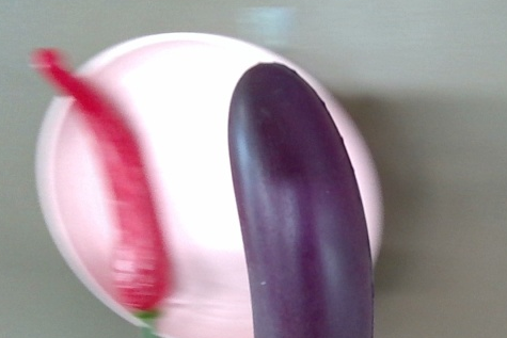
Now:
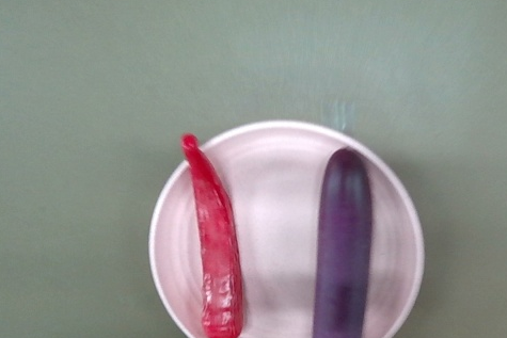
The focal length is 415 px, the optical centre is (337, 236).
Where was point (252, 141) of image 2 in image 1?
[156, 62]
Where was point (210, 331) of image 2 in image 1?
[131, 296]
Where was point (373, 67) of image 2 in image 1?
out of view
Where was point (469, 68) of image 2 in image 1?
out of view
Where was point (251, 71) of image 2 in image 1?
out of view
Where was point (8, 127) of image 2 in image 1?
out of view
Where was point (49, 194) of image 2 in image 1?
out of view
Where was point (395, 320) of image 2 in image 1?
hidden
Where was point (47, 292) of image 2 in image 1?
out of view
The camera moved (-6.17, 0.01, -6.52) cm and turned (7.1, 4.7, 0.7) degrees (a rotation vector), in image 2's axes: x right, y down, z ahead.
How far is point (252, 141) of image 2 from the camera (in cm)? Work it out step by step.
In image 1: (156, 62)
Lens distortion: small
Without the rotation = (156, 62) rotated by (-7.1, -4.7, -0.7) degrees = (121, 117)
Shift in x = 121 - 252 = -131 px
Pixels from centre = 121 - 337 = -216 px
Depth = (focal length * move right - pixels from centre * move ahead) / shift = (415 * (-6.17) - (-216) * (-6.52)) / (-131) = (-2560.55 - 1408.32) / (-131) = -3968.87 / (-131) = 30.3 cm
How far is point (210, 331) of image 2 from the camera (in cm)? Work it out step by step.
In image 1: (131, 296)
Lens distortion: small
Without the rotation = (131, 296) rotated by (-7.1, -4.7, -0.7) degrees = (81, 357)
Shift in x = 81 - 210 = -129 px
Pixels from centre = 81 - 337 = -256 px
Depth = (focal length * move right - pixels from centre * move ahead) / shift = (415 * (-6.17) - (-256) * (-6.52)) / (-129) = (-2560.55 - 1669.12) / (-129) = -4229.67 / (-129) = 32.8 cm
